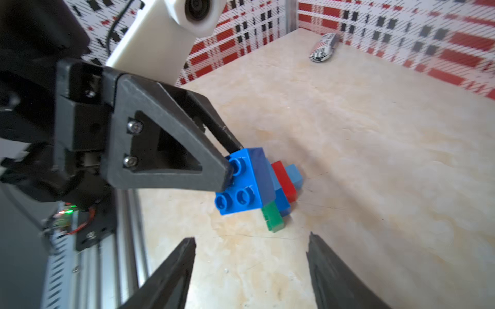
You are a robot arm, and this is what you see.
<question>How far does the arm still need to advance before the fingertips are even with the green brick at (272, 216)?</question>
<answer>Approximately 135 millimetres</answer>
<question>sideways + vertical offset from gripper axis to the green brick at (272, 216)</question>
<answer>34 millimetres right, 113 millimetres down</answer>
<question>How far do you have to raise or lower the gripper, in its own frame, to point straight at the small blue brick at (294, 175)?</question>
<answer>79 millimetres down</answer>
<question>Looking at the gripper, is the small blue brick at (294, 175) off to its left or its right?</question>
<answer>Right</answer>
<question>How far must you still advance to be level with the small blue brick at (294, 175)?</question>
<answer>Approximately 188 millimetres</answer>
